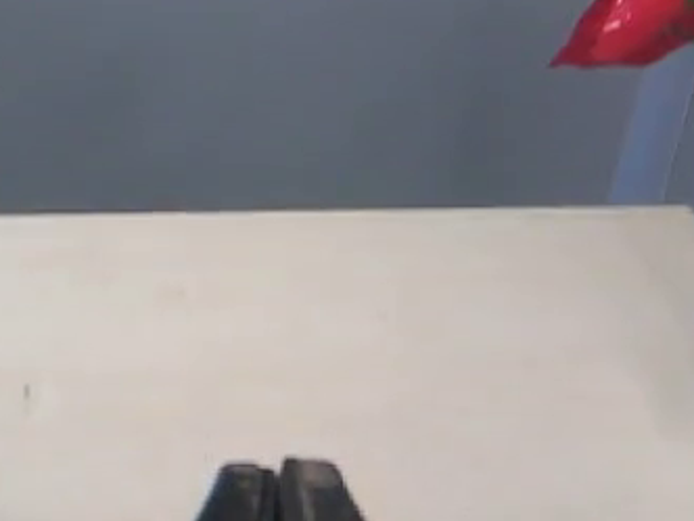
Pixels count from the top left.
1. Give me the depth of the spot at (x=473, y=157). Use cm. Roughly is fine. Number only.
107
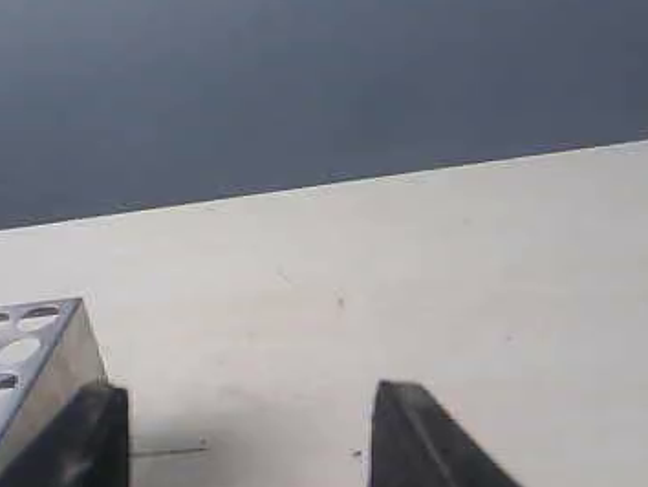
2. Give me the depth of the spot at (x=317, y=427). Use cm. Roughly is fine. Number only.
45
